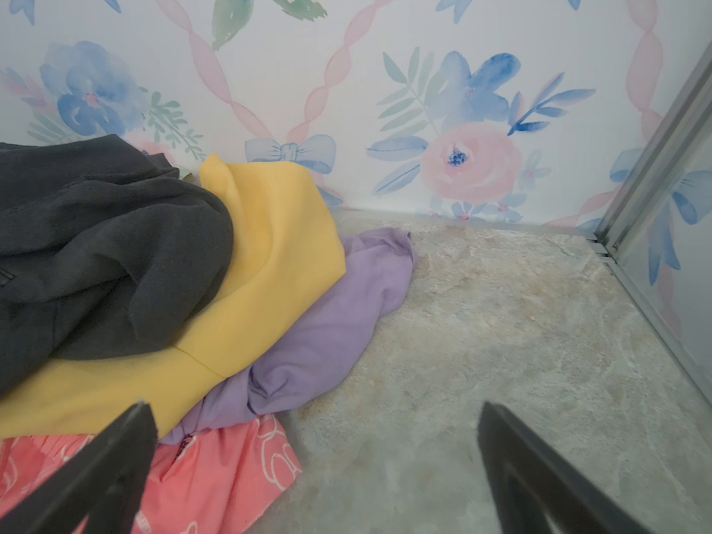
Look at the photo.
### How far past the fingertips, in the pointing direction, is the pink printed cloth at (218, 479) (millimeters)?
83

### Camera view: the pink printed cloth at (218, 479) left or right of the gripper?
left

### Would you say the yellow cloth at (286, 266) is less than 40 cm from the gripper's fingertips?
Yes.

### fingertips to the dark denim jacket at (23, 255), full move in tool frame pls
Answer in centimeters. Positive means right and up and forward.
-22.7, -5.4, 17.4

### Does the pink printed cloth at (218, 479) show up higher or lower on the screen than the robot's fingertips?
Lower.

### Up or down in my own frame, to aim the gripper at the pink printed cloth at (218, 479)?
down

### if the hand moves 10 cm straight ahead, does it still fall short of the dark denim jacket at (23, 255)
Yes.

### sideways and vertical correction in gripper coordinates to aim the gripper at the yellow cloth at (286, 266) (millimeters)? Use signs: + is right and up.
-23, -76

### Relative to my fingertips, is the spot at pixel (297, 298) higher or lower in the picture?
Higher.

